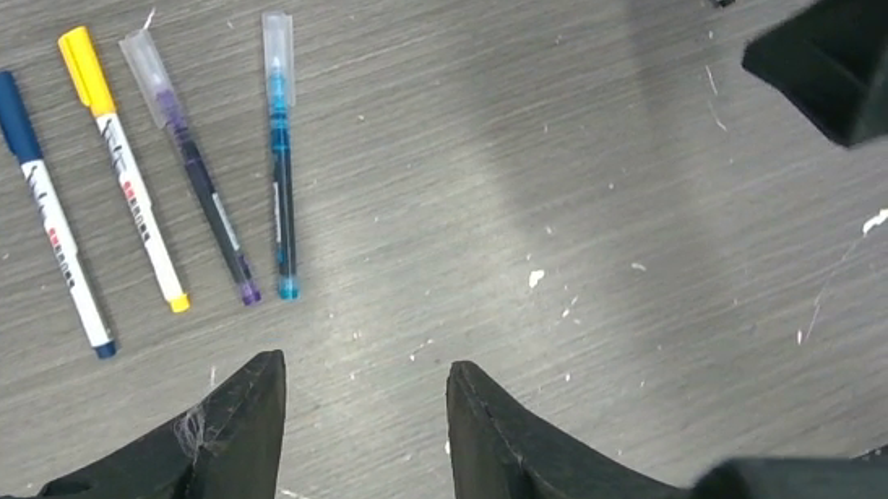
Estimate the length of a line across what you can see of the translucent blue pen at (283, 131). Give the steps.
True size ≈ 14.0 cm
Endpoints: (276, 12), (293, 297)
Apparent size = sqrt((293 - 276)^2 + (297 - 12)^2) = 286 px
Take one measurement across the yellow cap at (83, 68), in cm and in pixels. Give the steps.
True size ≈ 3.9 cm
Endpoints: (70, 31), (101, 114)
Apparent size = sqrt((101 - 70)^2 + (114 - 31)^2) = 89 px
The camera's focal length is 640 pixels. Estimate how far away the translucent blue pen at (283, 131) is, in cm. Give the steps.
Distance from the camera = focal length * true size / apparent size = 640 * 14.0 / 286 = 31.3 cm
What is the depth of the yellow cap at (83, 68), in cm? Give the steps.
Distance from the camera = focal length * true size / apparent size = 640 * 3.9 / 89 = 28.0 cm
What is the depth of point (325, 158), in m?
0.328
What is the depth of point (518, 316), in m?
0.360
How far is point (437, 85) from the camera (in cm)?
33.4
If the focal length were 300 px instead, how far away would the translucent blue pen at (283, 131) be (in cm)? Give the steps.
Distance from the camera = focal length * true size / apparent size = 300 * 14.0 / 286 = 14.7 cm
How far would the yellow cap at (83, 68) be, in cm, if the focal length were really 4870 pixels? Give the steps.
Distance from the camera = focal length * true size / apparent size = 4870 * 3.9 / 89 = 213.4 cm
